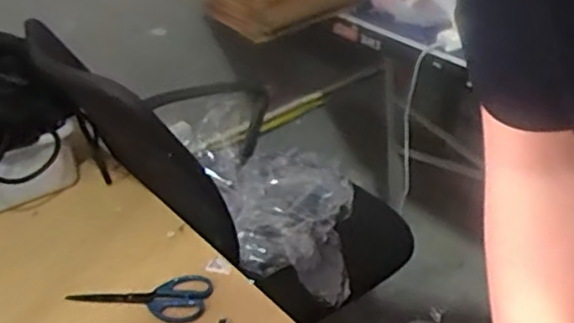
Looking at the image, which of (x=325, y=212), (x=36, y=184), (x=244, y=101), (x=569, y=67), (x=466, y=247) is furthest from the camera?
(x=466, y=247)

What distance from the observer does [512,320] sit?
394 millimetres

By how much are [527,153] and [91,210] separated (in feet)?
2.856

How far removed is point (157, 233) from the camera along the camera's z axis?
1.009 metres

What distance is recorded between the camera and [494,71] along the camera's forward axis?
0.384 metres

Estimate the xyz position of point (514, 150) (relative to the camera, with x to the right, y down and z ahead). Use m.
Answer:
(0.132, -0.006, 0.385)

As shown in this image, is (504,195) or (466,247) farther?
(466,247)

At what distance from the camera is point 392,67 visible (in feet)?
5.949

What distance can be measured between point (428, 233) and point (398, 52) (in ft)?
1.865

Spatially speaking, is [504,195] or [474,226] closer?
[504,195]

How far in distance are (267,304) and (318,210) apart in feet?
1.429

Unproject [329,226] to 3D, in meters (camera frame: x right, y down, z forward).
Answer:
(0.079, 0.121, 1.250)

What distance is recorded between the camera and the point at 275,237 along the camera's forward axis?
121.7 cm

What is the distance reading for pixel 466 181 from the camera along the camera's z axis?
62.39 inches

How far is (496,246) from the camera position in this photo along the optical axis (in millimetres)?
400

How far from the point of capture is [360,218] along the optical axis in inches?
48.14

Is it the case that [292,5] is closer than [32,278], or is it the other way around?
[32,278]

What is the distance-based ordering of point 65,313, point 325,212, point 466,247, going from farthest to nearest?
point 466,247
point 325,212
point 65,313

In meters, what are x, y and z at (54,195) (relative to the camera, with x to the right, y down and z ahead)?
(-0.387, 0.056, 1.124)

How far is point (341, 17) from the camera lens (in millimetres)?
1612

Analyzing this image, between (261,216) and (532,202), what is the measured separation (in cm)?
91.1

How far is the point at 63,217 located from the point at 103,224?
7.8 cm

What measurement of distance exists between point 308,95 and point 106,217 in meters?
0.880
